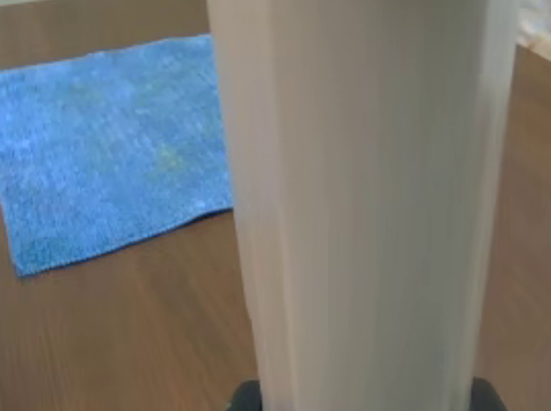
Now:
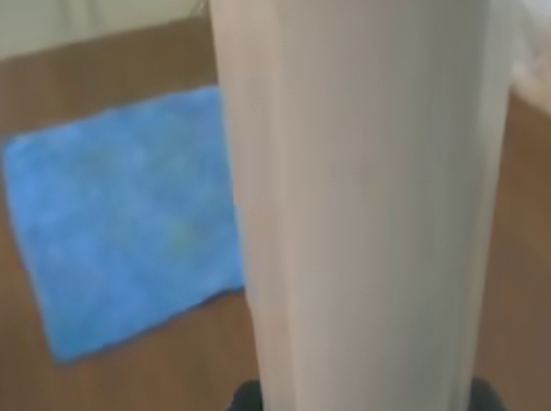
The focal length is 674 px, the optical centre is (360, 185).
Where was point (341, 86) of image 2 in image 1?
moved
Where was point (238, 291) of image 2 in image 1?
[227, 219]
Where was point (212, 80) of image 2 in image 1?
[210, 30]
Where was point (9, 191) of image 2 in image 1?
out of view
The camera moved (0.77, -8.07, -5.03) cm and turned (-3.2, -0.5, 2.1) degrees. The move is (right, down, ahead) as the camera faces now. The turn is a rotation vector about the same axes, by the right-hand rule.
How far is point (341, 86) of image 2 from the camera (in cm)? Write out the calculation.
Match in image 1: it moved, so can't triangulate
Depth by eye ≈ 5.4 cm
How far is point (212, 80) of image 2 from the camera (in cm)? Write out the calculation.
Match in image 1: (210, 30)
Lens distortion: small
With the camera's turn undone = (210, 30) rotated by (3.2, 0.5, -2.1) degrees = (208, -4)
Shift in y = -4 − 80 = -84 px
Pixels from centre = -4 − 185 = -189 px
Depth = (focal length × move down − pixels from centre × move ahead) ÷ shift = (674 × (-8.07) − (-189) × (-5.03)) ÷ (-84) = (-5439.18 − 950.67) ÷ (-84) = -6389.85 ÷ (-84) = 76.1 cm
